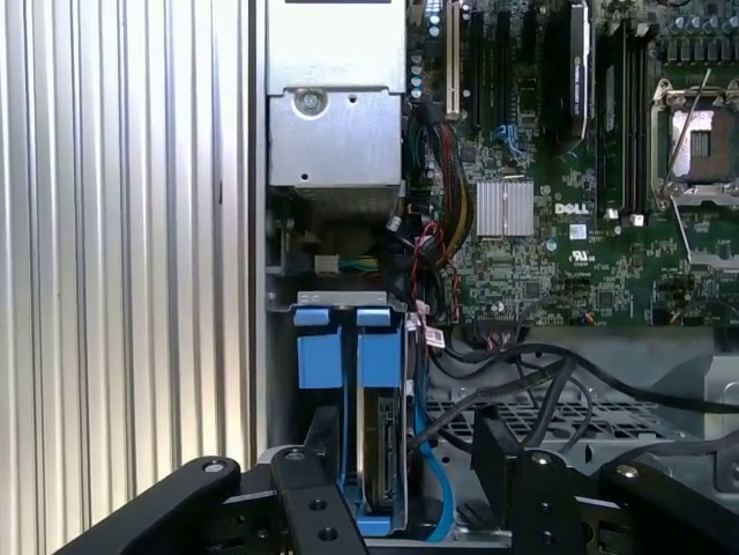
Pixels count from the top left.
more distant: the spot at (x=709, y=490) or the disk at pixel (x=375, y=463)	the spot at (x=709, y=490)
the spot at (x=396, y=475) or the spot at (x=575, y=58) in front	the spot at (x=396, y=475)
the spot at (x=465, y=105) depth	0.353 m
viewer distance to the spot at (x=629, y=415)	0.325 m
